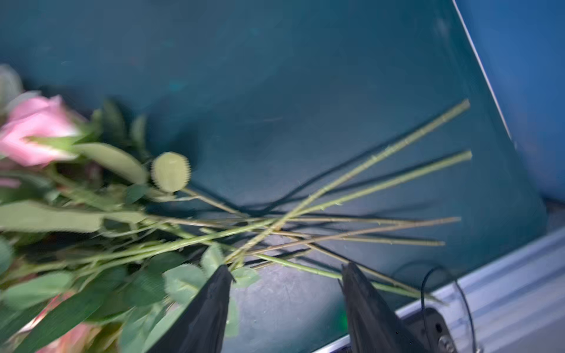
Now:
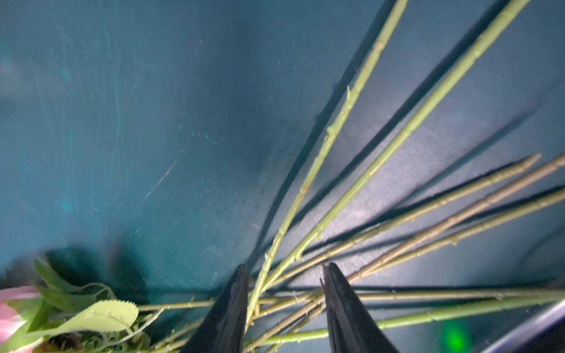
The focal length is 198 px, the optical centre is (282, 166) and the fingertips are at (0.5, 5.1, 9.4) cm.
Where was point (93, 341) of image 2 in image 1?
[113, 187]
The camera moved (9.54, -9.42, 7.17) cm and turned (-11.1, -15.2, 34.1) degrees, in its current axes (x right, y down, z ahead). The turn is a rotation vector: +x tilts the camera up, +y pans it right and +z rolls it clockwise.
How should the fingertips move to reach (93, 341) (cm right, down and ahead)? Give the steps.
Match in image 1: (113, 187)
Lens distortion: small
Corrected for the turn = (113, 187) rotated by (11.1, 15.2, -34.1) degrees = (212, 212)
Disparity in y = 212 - 341 = -129 px
Pixels from centre = 212 - 166 = 46 px
Depth = (focal length · move down - pixels from centre · move ahead) / disparity = (198 · (-9.42) - 46 · 7.17) / (-129) = (-1865.16 - 329.82) / (-129) = -2194.98 / (-129) = 17.0 cm
Right of the camera ≈ -16.2 cm
Down from the camera ≈ 14.0 cm
From the fingertips = (right, down, depth) - fingertips = (-16.2, 14.0, 17.0) - (0.5, 5.1, 9.4) = (-16.7, 8.9, 7.6) cm
Would the fingertips close on that exact spot? no
